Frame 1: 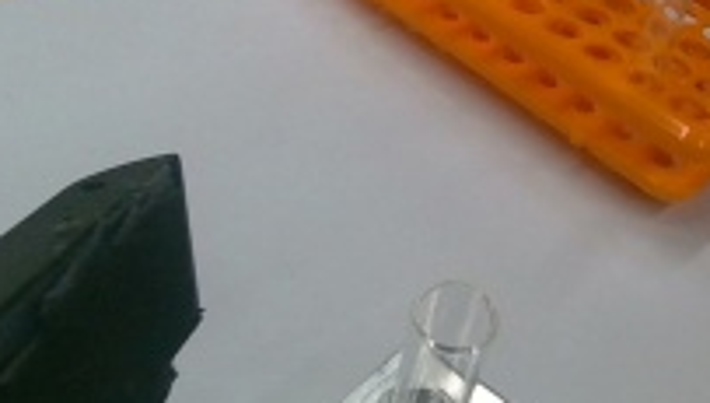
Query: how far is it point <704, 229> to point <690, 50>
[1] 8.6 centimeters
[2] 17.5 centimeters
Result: 1
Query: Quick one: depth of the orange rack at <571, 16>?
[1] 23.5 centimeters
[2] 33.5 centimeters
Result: 2
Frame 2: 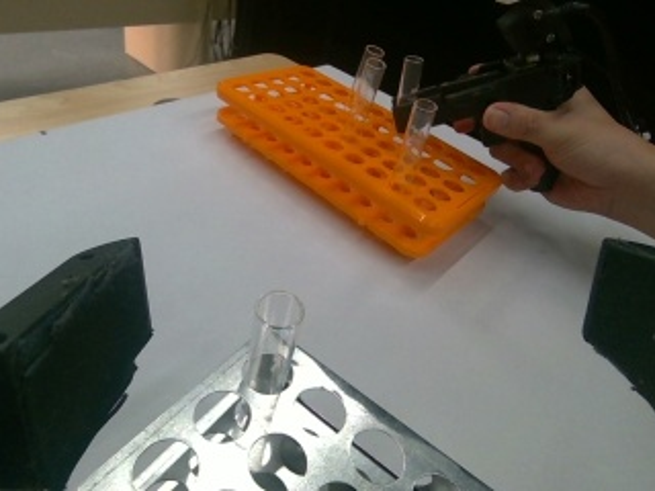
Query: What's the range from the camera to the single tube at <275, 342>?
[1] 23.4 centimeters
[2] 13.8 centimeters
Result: 2
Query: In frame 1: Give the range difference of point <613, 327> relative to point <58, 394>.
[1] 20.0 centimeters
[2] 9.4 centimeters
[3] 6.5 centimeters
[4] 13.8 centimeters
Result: 1
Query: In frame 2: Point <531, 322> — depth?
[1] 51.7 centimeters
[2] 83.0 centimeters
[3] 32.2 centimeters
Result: 3
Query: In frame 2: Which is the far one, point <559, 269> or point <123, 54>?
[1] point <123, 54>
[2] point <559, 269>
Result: 1
